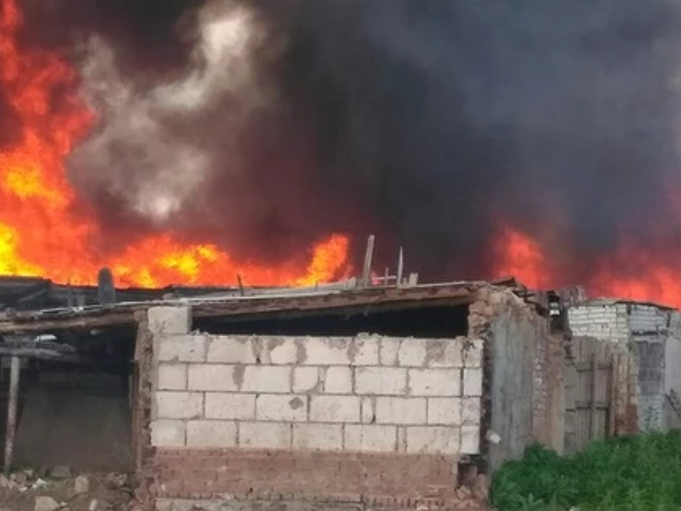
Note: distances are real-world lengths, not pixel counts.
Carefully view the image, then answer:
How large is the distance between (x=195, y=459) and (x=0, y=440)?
4.81 m

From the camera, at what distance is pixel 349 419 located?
17.1 meters

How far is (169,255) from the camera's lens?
138 ft

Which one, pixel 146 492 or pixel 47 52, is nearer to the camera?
pixel 146 492

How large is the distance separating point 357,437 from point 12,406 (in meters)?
4.51

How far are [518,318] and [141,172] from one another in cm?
2527

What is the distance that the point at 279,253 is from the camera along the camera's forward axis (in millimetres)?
42447

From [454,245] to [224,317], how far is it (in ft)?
77.3

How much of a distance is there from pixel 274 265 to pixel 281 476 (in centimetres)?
2524

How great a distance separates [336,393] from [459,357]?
1214mm

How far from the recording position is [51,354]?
20.2m

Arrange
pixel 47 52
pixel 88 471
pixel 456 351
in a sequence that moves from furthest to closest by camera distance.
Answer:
1. pixel 47 52
2. pixel 88 471
3. pixel 456 351

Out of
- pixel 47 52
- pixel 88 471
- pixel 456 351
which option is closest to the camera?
pixel 456 351

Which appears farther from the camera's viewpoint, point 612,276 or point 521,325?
point 612,276

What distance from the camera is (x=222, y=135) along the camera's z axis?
42.7 metres

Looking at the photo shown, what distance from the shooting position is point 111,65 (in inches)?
1639

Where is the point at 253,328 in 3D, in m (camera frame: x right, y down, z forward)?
(-0.93, 0.78, 19.16)

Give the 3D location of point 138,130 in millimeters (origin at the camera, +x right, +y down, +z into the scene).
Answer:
(-4786, -2967, 42330)

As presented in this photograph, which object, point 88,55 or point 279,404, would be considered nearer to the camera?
point 279,404

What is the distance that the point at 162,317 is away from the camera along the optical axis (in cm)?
1738

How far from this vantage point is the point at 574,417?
67.8 ft

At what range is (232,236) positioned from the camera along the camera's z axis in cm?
4244

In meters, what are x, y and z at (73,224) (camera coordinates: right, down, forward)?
(-6.32, -0.74, 42.10)
